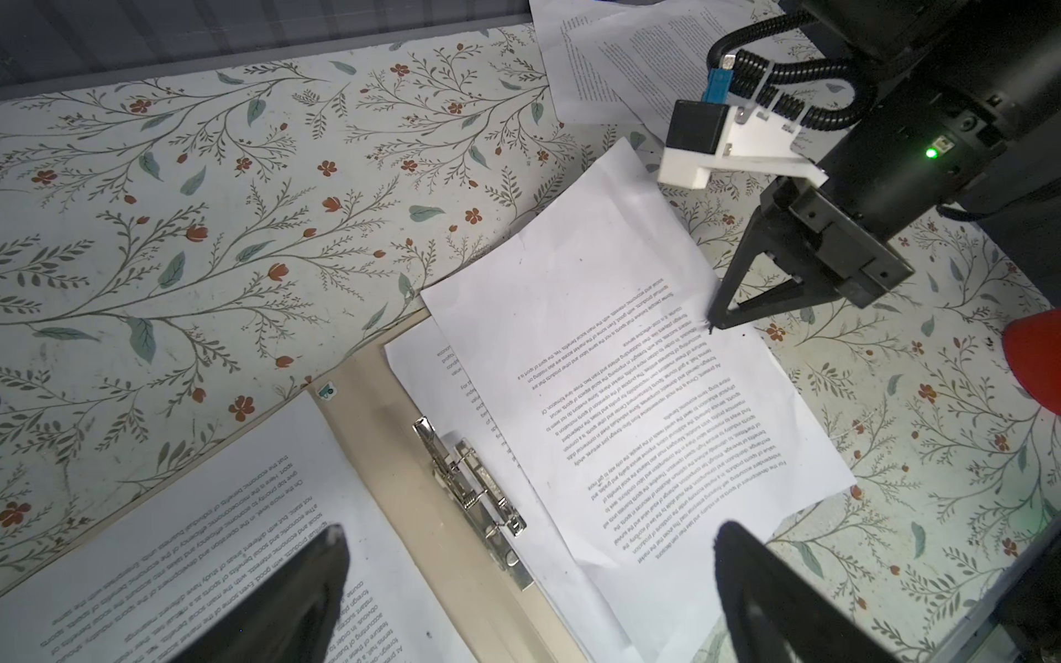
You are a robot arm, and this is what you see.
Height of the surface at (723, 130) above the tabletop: 6.1 inches
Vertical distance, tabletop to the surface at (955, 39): 8.5 inches
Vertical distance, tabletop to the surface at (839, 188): 6.3 inches
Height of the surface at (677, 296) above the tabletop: 1.5 inches
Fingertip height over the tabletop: 7.5 inches
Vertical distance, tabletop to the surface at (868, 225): 6.3 inches
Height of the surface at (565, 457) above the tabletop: 0.0 inches
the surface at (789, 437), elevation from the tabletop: 0.6 inches
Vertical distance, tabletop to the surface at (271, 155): 0.0 inches
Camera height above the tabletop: 11.7 inches
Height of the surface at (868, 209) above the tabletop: 6.5 inches
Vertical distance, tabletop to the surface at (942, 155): 7.6 inches
